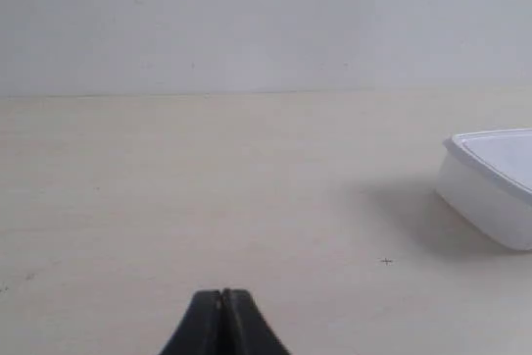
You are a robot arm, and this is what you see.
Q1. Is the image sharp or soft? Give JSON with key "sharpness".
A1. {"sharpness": "soft"}

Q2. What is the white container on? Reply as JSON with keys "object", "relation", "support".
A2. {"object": "white container", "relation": "on", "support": "table"}

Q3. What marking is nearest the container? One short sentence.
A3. There is a small dark cross-shaped mark near it.

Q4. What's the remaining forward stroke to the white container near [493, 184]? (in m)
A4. 0.330 m

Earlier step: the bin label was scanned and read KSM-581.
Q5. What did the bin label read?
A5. KSM-581

